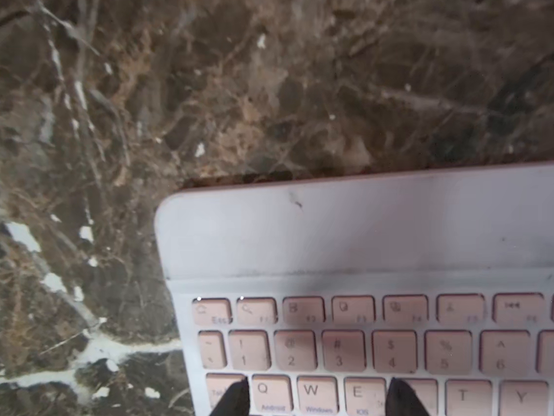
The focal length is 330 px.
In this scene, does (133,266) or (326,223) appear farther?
(133,266)

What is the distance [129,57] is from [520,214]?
12.8 cm

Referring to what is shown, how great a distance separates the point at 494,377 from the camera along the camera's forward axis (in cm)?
10.2

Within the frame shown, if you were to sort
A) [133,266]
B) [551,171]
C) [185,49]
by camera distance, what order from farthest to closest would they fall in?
[133,266]
[185,49]
[551,171]

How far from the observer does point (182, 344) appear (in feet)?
0.42

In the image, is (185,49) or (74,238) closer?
(185,49)

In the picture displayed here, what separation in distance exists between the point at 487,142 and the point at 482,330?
5.6 cm

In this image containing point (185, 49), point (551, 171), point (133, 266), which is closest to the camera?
point (551, 171)

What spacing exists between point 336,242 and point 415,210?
2.6 cm

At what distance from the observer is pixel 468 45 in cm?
8.4

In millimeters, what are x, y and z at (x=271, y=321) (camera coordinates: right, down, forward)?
(-1, 37, 116)

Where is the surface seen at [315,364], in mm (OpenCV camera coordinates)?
(14, 52, 117)

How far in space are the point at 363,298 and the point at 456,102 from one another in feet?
0.21

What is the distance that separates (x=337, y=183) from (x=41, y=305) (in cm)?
12.8

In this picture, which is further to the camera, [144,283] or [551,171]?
[144,283]

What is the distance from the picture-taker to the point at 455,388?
0.11 meters

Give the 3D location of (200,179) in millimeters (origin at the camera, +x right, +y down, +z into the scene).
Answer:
(-25, -9, 114)

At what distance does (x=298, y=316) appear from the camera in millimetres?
115

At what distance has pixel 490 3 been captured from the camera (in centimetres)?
8.1

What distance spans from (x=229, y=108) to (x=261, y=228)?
0.04 m

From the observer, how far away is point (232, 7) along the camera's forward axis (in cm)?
9.9

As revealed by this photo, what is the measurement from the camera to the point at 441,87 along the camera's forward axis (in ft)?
0.29

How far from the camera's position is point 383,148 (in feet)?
0.32
